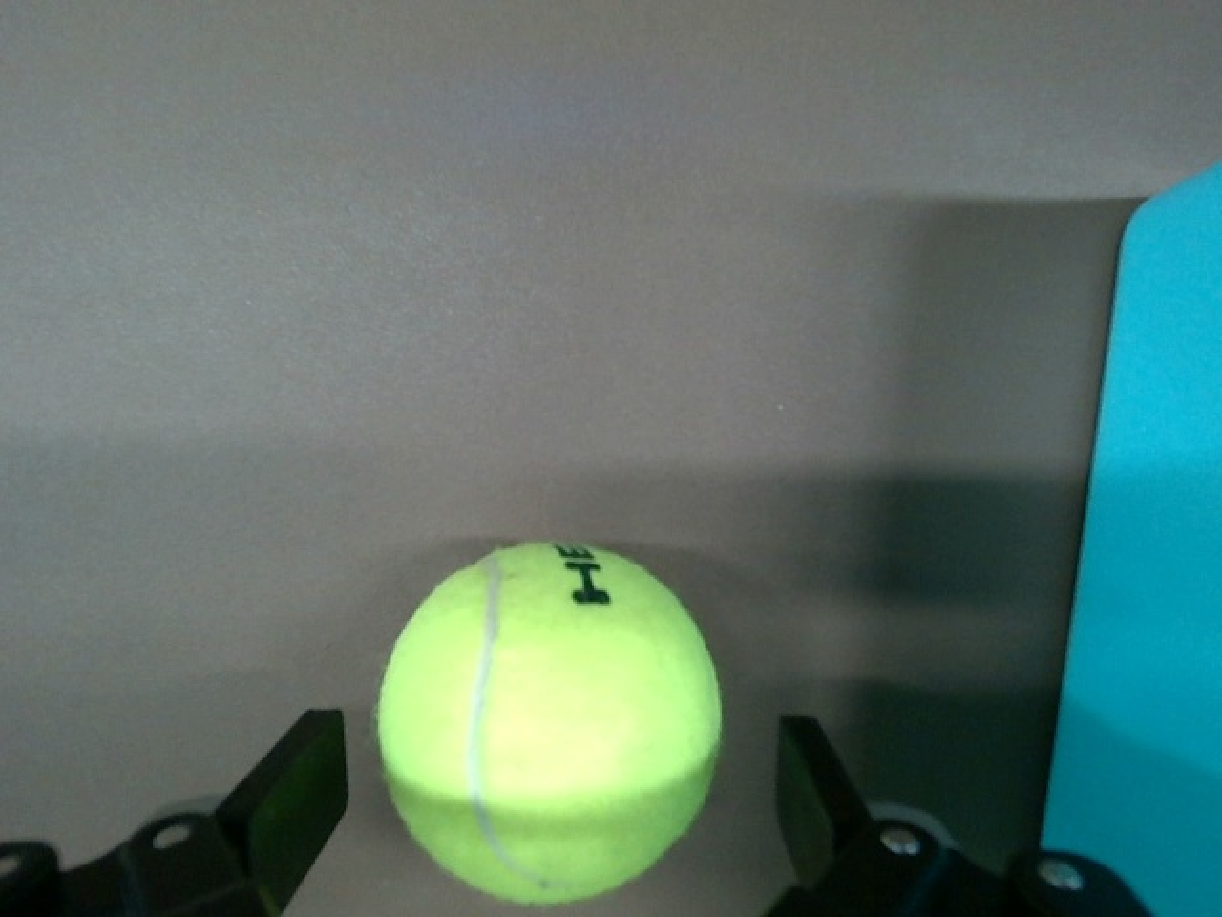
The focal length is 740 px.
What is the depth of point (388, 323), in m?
0.17
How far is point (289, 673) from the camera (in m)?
0.17
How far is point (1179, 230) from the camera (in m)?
0.15
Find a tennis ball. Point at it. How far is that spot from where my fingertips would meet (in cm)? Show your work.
Where the fingertips would meet: at (567, 730), depth ≈ 16.4 cm
Tennis ball: at (548, 707), depth ≈ 11.7 cm
Ahead = object depth - fingertip depth = 11.7 - 16.4 = -4.7 cm
Right of the fingertips ≈ 0.0 cm
Down from the fingertips ≈ -2.1 cm
Straight-line distance = √(ahead² + right² + down²) = √((-4.7)² + 0.0² + (-2.1)²) = 5.1 cm
